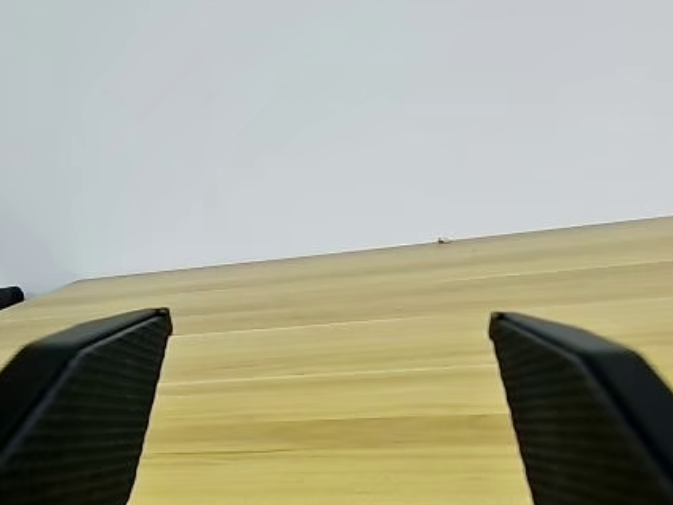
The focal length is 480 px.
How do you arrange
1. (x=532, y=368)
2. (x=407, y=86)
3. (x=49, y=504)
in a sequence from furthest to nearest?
(x=407, y=86) → (x=532, y=368) → (x=49, y=504)

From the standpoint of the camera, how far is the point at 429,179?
0.715 m

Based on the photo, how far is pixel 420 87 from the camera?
688 millimetres

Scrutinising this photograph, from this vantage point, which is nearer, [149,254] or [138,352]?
[138,352]

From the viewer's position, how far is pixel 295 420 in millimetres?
311

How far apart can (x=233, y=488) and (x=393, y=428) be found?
102 mm

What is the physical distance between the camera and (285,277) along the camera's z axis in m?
0.678

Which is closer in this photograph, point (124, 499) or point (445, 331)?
point (124, 499)

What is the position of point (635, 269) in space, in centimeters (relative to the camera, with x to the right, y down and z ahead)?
(31.6, 1.9, 52.6)

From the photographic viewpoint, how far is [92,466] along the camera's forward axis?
67 millimetres

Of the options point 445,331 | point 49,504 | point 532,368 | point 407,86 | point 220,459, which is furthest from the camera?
point 407,86

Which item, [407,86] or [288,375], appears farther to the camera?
[407,86]

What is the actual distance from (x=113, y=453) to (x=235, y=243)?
28.17 inches

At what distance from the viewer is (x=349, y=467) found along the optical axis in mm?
261

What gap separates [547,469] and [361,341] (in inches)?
13.89

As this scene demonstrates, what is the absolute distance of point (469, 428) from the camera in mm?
286

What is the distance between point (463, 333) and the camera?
0.420 m

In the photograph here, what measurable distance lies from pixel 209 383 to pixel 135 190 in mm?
502

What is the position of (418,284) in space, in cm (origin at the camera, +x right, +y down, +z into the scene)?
(9.8, 3.9, 57.9)

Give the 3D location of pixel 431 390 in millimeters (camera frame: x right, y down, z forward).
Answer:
(66, 96, 334)

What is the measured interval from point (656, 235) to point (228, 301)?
56.1cm

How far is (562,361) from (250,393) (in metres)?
0.310

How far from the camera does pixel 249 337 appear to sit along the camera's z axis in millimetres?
464
